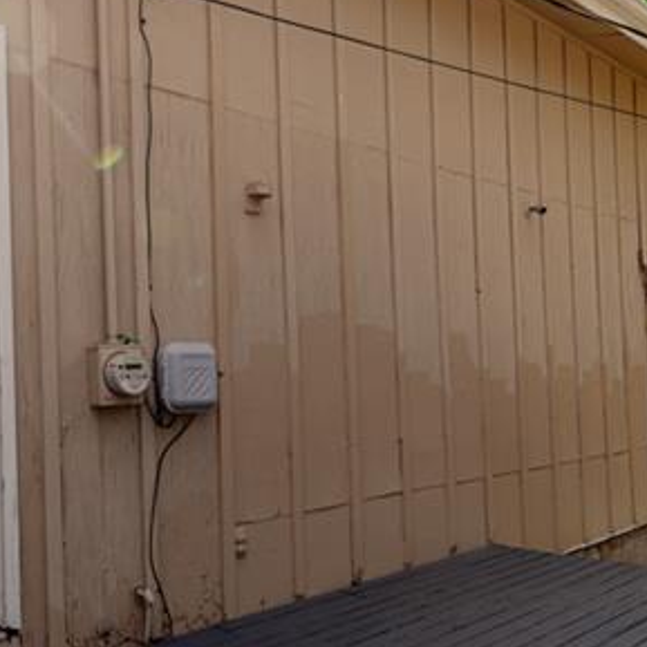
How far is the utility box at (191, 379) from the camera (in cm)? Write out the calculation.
Opposite edges: (187, 341), (187, 415)
True span ≈ 30.1 cm
Apparent span = 415 - 341 = 74 px
Focal length ≈ 760 px
Depth = focal length * true span / apparent span = 760 * 30.1 / 74 = 309.1 cm
